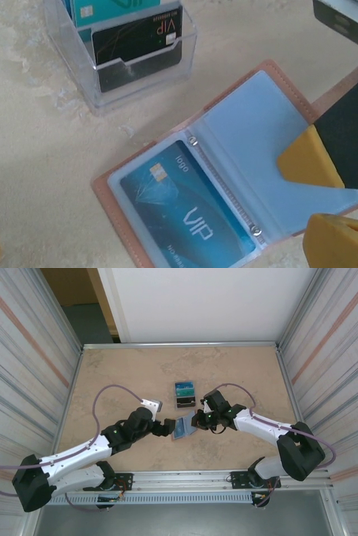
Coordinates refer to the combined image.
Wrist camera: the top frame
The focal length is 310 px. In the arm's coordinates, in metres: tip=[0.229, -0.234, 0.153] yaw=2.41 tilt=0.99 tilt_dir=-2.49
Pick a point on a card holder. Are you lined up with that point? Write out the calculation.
Card holder: at (251, 137)
Spot straight below the gripper: (93, 263)
Error right in the image ≈ 0.087 m
Error up in the image ≈ 0.071 m
Image right, in the arm's axes = (cos(yaw), sin(yaw)) = (cos(2.41), sin(2.41)) = (-0.744, 0.668)
Image up, in the arm's axes = (-sin(yaw), cos(yaw)) = (-0.668, -0.744)
Move = error right × image right + error up × image up = 0.087 × (-0.744, 0.668) + 0.071 × (-0.668, -0.744) = (-0.112, 0.005) m
Goal = tip + move = (0.229, -0.234) + (-0.112, 0.005) = (0.117, -0.229) m
Length of the move = √((-0.112)² + 0.005²) = 0.112 m
Lined up (within 0.02 m)? 0.112 ≥ 0.02, so no
